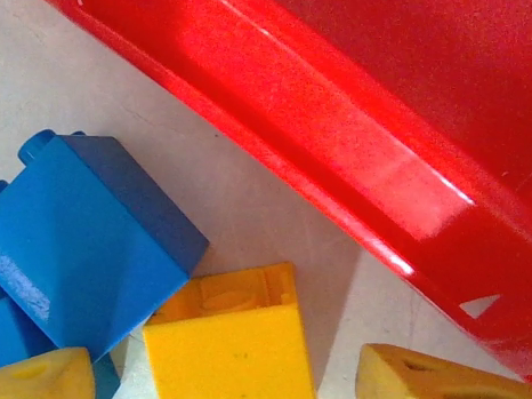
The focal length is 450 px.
[INFO] true width of the blue lego at x=83, y=240: 3.8 cm
[INFO] the blue lego at x=83, y=240 depth (from camera): 8.9 cm
[INFO] the yellow lego at x=226, y=348 camera range: 8.8 cm
